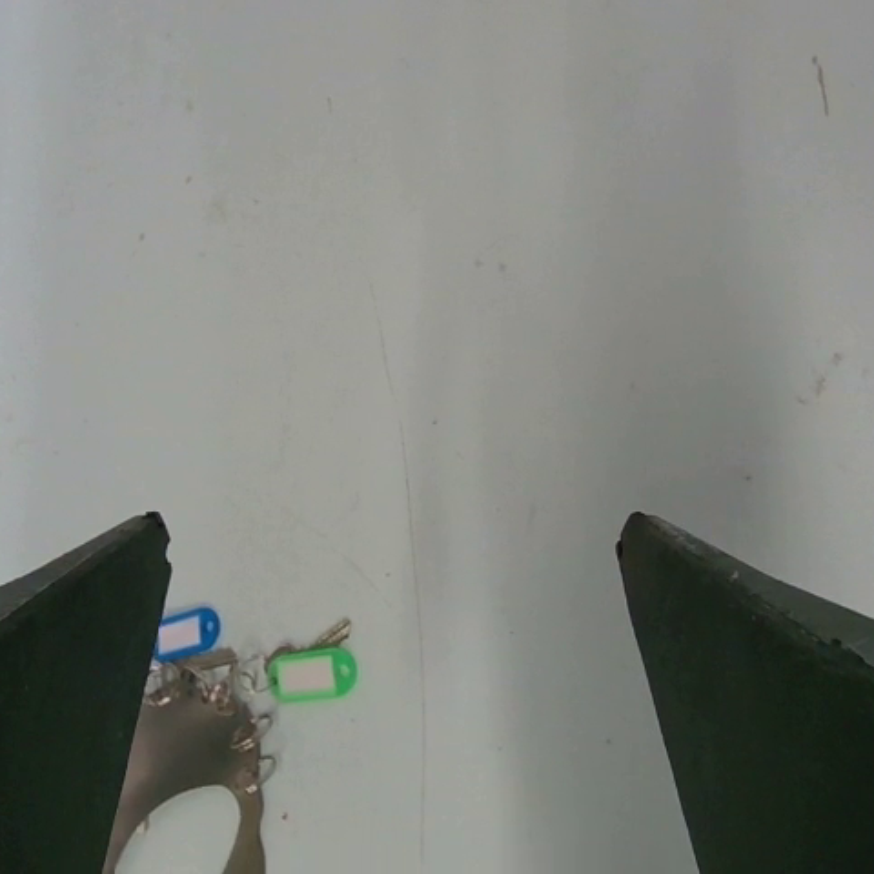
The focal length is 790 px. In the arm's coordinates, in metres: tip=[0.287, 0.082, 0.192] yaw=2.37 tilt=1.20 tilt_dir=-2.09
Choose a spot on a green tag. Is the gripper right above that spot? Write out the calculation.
Green tag: pixel (314, 674)
Where the gripper would land: (648, 580)
Offset right in the picture ≈ -0.155 m
Offset up in the picture ≈ -0.038 m
Picture right, in the arm's axes = (cos(yaw), sin(yaw)) = (cos(2.37), sin(2.37)) = (-0.717, 0.697)
Picture up, in the arm's axes = (-sin(yaw), cos(yaw)) = (-0.697, -0.717)
Move = offset right · picture right + offset up · picture up = -0.155 · (-0.717, 0.697) + (-0.038) · (-0.697, -0.717) = (0.138, -0.081) m
New position = tip + move = (0.287, 0.082) + (0.138, -0.081) = (0.425, 0.001) m
Length of the move = √(0.138² + (-0.081)²) = 0.160 m
Lined up (within 0.02 m)? 0.160 ≥ 0.02, so no
